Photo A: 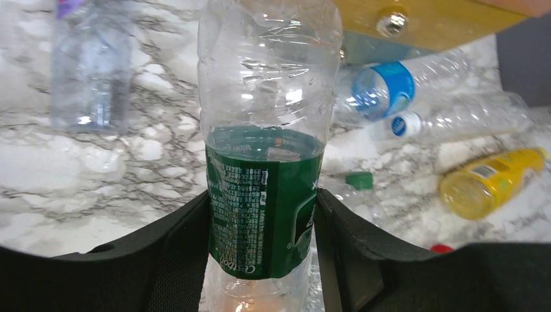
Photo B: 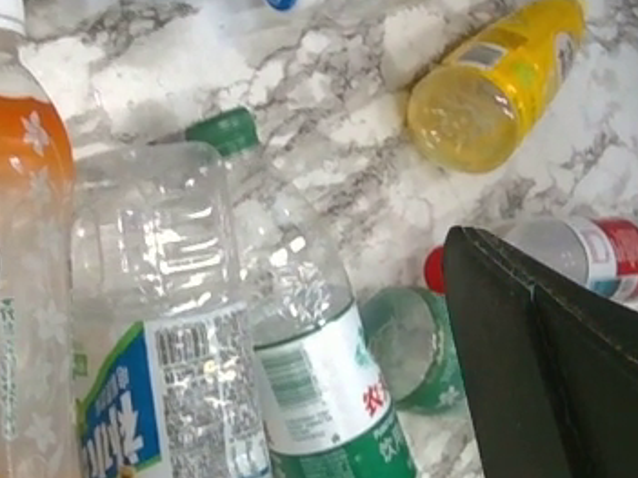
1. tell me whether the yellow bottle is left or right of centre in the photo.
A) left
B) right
B) right
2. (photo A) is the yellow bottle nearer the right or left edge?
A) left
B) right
B) right
